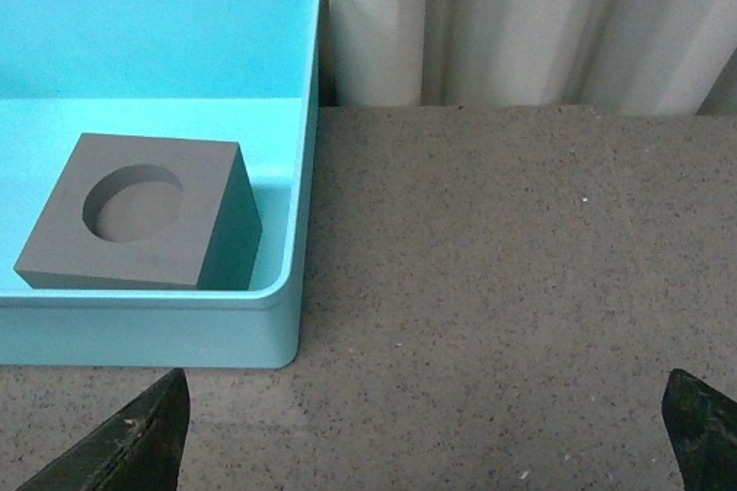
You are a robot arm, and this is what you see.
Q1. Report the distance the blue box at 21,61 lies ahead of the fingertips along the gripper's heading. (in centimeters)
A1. 36.0cm.

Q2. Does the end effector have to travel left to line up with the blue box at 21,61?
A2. Yep.

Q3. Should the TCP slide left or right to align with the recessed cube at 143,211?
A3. Left.

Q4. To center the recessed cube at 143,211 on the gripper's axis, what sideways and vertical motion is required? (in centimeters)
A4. 12.4cm left; 6.1cm down.

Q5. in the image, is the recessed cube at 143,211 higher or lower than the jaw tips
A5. Higher.

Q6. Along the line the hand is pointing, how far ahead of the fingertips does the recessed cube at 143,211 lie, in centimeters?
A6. 19.5cm.

